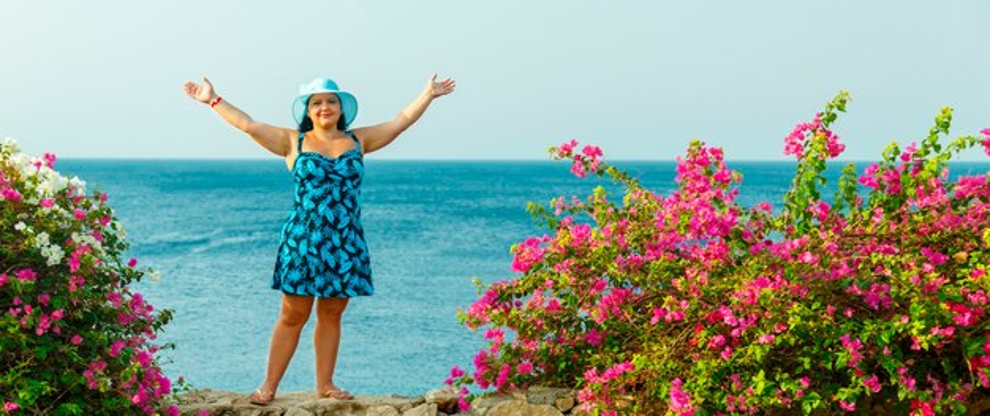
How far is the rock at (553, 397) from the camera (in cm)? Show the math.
Endpoints: (526, 394), (574, 396)
True size ≈ 26.1 cm
Size in pixels = √((574 − 526)² + (396 − 394)²) = 48 px
Focal length ≈ 1130 px
Depth = focal length × true size ÷ size in pixels = 1130 × 26.1 ÷ 48 = 614.4 cm
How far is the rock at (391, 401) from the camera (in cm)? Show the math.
Endpoints: (351, 402), (424, 402)
True size ≈ 41.3 cm
Size in pixels = 424 − 351 = 73 px
Depth = focal length × true size ÷ size in pixels = 1130 × 41.3 ÷ 73 = 639.3 cm
